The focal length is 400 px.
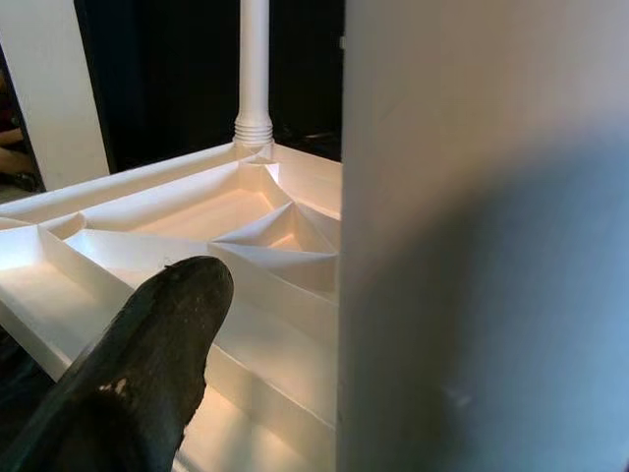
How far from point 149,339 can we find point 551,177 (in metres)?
0.061

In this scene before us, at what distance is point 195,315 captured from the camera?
3.00 inches

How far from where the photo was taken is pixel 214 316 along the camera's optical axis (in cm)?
8.5

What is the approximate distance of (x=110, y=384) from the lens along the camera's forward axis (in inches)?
2.20

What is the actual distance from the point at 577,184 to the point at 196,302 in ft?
0.212

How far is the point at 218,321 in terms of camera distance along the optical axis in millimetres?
88

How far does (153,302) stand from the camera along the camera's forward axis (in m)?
0.071

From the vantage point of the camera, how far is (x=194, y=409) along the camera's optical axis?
74 mm

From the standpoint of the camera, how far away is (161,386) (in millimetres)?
64

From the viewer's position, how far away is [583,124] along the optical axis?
0.040 metres

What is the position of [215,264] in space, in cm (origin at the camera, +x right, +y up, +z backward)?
(-2.3, -0.7, -9.3)

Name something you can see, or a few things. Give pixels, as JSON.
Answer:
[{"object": "leg", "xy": [471, 246]}]

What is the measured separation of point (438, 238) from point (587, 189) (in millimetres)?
16

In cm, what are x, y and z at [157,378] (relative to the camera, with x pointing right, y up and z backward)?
(-2.5, -2.3, -6.3)
